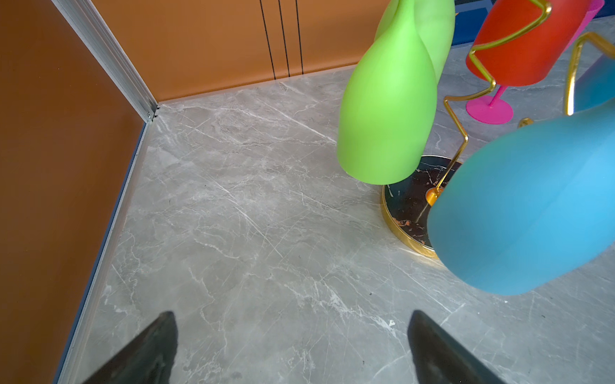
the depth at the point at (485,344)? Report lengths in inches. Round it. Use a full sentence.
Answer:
Looking through the camera, the point at (485,344) is about 11 in away.
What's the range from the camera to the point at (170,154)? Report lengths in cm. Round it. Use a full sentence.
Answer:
The estimated depth of the point at (170,154) from the camera is 47 cm.
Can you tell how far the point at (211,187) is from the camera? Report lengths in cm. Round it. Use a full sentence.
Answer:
From the viewpoint of this photo, the point at (211,187) is 42 cm away.
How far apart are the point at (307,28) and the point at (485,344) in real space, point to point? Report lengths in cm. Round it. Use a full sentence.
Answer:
The point at (485,344) lies at a distance from the point at (307,28) of about 60 cm.
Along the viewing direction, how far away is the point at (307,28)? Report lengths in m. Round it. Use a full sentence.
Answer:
The camera sees the point at (307,28) at a depth of 0.53 m.
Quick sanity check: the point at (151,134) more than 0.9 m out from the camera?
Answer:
Nope
